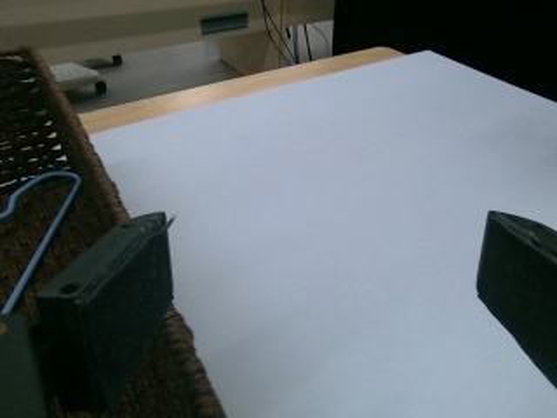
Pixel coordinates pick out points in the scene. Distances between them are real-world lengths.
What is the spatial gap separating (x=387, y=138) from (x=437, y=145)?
0.194 ft

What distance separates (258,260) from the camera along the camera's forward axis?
0.300 metres

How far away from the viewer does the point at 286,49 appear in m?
1.741

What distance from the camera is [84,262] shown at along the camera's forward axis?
7.2cm

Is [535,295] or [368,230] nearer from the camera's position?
[535,295]

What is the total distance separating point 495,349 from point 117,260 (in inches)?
10.35

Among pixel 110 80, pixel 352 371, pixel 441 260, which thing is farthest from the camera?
pixel 110 80

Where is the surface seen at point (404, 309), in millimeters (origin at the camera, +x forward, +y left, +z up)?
(270, -91, -72)

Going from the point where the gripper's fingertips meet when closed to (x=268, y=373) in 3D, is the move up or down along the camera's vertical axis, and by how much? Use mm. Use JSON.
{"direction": "down", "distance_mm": 94}

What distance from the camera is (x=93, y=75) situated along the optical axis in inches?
67.09

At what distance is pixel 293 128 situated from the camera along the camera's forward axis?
0.456m

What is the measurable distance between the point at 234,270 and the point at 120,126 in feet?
0.843

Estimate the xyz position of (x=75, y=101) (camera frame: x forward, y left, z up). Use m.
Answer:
(1.704, 0.909, 0.481)

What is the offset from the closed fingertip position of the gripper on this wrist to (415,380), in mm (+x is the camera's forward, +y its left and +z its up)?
(119, -73, -99)

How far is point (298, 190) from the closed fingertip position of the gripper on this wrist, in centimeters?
25.6

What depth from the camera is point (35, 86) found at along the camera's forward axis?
0.308 meters

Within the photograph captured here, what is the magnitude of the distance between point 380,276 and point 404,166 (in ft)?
0.525

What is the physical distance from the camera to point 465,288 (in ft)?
0.940

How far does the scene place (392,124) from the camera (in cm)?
47.3

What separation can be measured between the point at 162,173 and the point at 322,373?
0.247m

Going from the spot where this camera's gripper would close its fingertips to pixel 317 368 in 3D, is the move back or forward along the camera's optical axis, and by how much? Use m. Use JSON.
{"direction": "forward", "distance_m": 0.122}

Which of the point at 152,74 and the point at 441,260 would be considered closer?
the point at 441,260

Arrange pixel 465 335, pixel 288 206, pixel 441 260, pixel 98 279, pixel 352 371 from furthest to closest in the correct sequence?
pixel 288 206 > pixel 441 260 > pixel 465 335 > pixel 352 371 > pixel 98 279

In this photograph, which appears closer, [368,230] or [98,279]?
[98,279]

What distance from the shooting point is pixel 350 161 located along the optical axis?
0.409 metres

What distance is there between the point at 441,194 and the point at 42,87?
1.196 feet

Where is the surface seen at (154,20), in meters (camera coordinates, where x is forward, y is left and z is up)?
(1.355, 0.445, 0.677)
